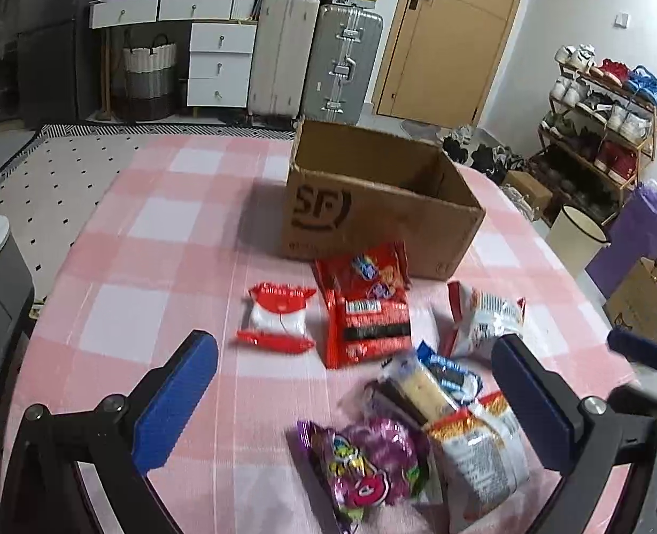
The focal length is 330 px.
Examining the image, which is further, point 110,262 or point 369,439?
point 110,262

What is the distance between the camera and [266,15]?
1.269m

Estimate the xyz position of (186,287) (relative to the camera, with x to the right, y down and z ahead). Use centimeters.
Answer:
(-13.5, 2.1, 29.4)

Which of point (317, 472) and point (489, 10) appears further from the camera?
point (489, 10)

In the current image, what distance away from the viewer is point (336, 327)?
27.0cm

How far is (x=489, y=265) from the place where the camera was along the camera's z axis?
40.6cm

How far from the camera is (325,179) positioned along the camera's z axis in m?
0.280

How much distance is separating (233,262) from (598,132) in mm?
1935

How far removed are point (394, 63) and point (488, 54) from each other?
2.743 feet

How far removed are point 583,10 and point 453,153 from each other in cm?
151.4

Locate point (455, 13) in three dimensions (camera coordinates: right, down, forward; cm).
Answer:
(90.1, -183.5, 173.5)

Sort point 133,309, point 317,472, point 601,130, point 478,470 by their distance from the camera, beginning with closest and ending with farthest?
1. point 478,470
2. point 317,472
3. point 133,309
4. point 601,130

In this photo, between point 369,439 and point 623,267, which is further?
point 623,267

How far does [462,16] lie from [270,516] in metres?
2.740

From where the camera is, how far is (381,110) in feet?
7.447

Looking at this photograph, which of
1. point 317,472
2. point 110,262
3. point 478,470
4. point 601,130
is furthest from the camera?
point 601,130

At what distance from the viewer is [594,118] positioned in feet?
3.615

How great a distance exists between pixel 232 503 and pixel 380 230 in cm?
26.7

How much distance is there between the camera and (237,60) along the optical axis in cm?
142.5

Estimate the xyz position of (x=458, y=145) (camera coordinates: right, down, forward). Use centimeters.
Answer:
(78.9, -73.2, 179.3)

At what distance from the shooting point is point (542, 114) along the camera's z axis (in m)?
1.783

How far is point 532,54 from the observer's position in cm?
175.2

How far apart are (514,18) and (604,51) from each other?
3.116 feet
